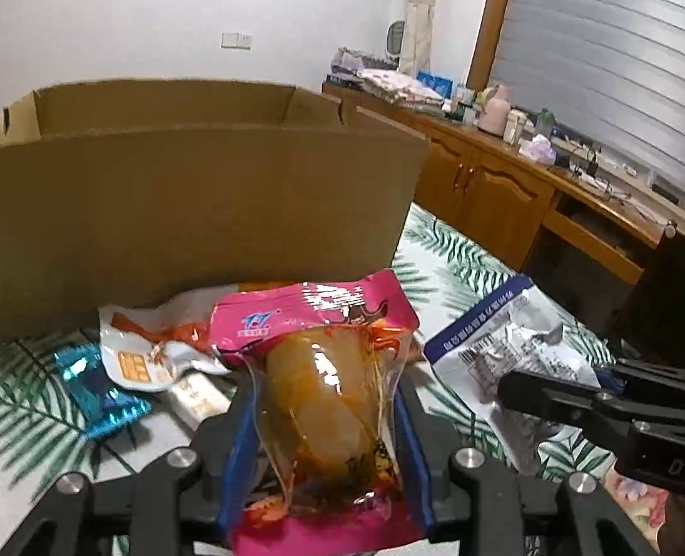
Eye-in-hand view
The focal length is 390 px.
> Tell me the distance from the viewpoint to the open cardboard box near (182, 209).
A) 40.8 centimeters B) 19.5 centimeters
B)
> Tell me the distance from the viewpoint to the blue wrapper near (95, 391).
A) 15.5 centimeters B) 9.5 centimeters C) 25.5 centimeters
A)
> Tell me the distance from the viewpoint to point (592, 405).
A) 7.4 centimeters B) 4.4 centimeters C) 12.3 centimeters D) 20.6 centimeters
C)
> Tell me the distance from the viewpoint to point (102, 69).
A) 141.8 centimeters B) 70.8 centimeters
A)
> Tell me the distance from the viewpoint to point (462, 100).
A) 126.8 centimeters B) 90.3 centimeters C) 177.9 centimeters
C)
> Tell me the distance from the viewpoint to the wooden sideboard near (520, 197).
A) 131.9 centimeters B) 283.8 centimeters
A)
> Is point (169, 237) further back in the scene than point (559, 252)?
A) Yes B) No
B)
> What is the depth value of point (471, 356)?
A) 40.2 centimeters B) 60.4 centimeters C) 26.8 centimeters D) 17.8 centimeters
D)
